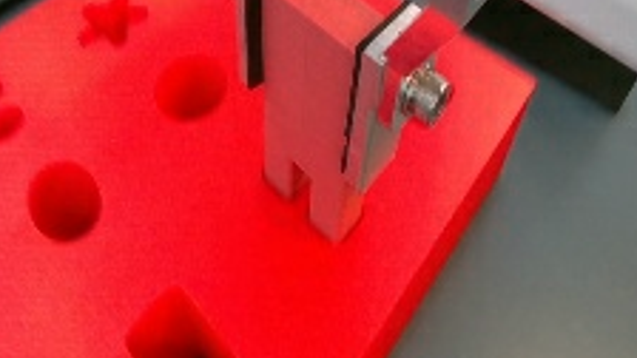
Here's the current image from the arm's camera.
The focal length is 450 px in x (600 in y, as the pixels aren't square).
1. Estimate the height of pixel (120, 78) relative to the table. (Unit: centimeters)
~4.9 cm
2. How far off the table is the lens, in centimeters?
~19.2 cm
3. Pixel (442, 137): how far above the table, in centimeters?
~4.9 cm
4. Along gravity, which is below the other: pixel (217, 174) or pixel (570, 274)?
Pixel (570, 274)
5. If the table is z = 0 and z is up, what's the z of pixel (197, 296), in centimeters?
~5.0 cm
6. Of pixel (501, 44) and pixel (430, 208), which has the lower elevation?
Pixel (501, 44)
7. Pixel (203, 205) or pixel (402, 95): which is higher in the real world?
Pixel (402, 95)
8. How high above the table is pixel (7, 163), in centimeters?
~4.9 cm
